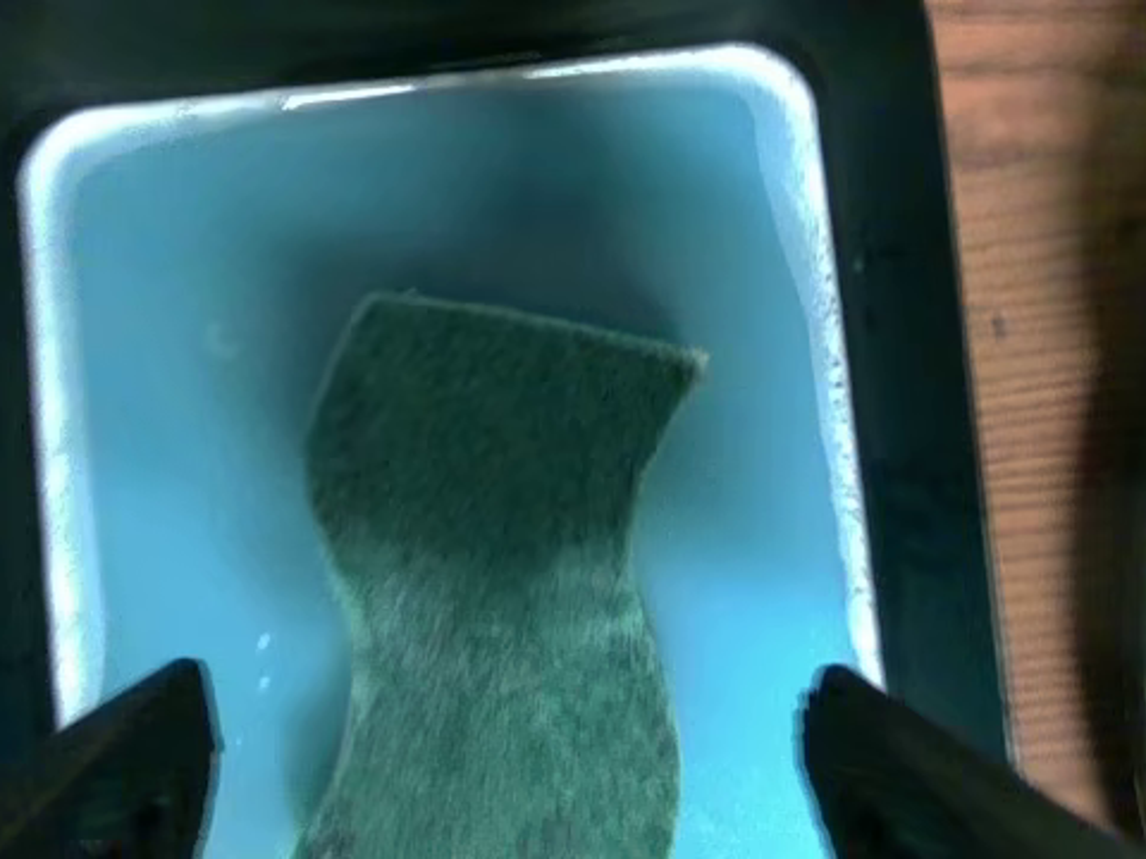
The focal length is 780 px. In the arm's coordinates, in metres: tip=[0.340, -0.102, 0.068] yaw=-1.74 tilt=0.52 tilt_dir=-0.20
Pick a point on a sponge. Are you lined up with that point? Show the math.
Sponge: pixel (493, 549)
Where the gripper would land: (497, 610)
Error right in the image ≈ -0.001 m
Error up in the image ≈ 0.013 m
Image right, in the arm's axes = (cos(yaw), sin(yaw)) = (cos(-1.74), sin(-1.74)) = (-0.168, -0.986)
Image up, in the arm's axes = (-sin(yaw), cos(yaw)) = (0.986, -0.168)
Move = error right · image right + error up · image up = -0.001 · (-0.168, -0.986) + 0.013 · (0.986, -0.168) = (0.013, -0.001) m
Target = tip + move = (0.340, -0.102) + (0.013, -0.001) = (0.353, -0.103) m
Distance to move = √(0.013² + (-0.001)²) = 0.013 m
Lined up (within 0.02 m)? 0.013 < 0.02, so yes
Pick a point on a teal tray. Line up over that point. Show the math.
Teal tray: pixel (149, 430)
Where the gripper would land: (497, 610)
Error right in the image ≈ -0.079 m
Error up in the image ≈ 0.038 m
Image right, in the arm's axes = (cos(yaw), sin(yaw)) = (cos(-1.74), sin(-1.74)) = (-0.168, -0.986)
Image up, in the arm's axes = (-sin(yaw), cos(yaw)) = (0.986, -0.168)
Move = error right · image right + error up · image up = -0.079 · (-0.168, -0.986) + 0.038 · (0.986, -0.168) = (0.051, 0.072) m
Target = tip + move = (0.340, -0.102) + (0.051, 0.072) = (0.391, -0.030) m
Distance to move = √(0.051² + 0.072²) = 0.088 m
Lined up before moving (within 0.02 m)? 0.088 ≥ 0.02, so no
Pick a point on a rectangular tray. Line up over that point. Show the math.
Rectangular tray: pixel (170, 359)
Where the gripper would land: (497, 610)
Error right in the image ≈ -0.074 m
Error up in the image ≈ 0.054 m
Image right, in the arm's axes = (cos(yaw), sin(yaw)) = (cos(-1.74), sin(-1.74)) = (-0.168, -0.986)
Image up, in the arm's axes = (-sin(yaw), cos(yaw)) = (0.986, -0.168)
Move = error right · image right + error up · image up = -0.074 · (-0.168, -0.986) + 0.054 · (0.986, -0.168) = (0.066, 0.064) m
Target = tip + move = (0.340, -0.102) + (0.066, 0.064) = (0.406, -0.038) m
Distance to move = √(0.066² + 0.064²) = 0.092 m
Lined up before moving (within 0.02 m)? 0.092 ≥ 0.02, so no
